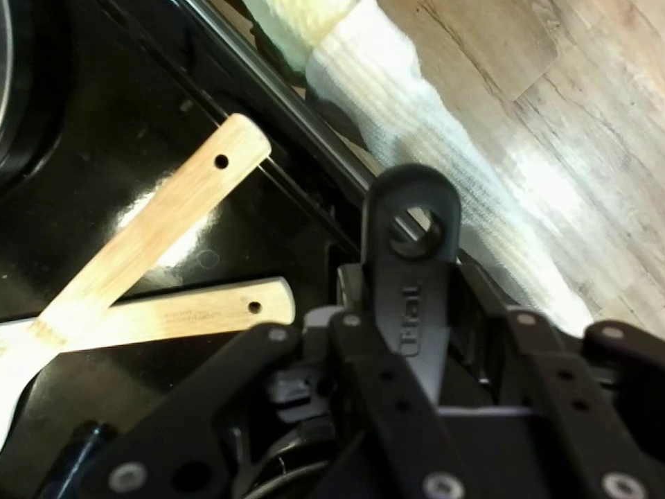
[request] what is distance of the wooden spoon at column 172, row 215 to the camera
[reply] The wooden spoon at column 172, row 215 sits about 239mm away.
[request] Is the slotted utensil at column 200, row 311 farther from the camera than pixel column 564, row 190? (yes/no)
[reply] no
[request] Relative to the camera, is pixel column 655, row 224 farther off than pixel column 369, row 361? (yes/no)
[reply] yes
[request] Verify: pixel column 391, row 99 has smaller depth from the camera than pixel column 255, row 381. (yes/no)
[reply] no
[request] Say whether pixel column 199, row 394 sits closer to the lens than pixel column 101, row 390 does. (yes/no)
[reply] yes
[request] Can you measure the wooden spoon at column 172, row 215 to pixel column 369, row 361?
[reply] 164mm
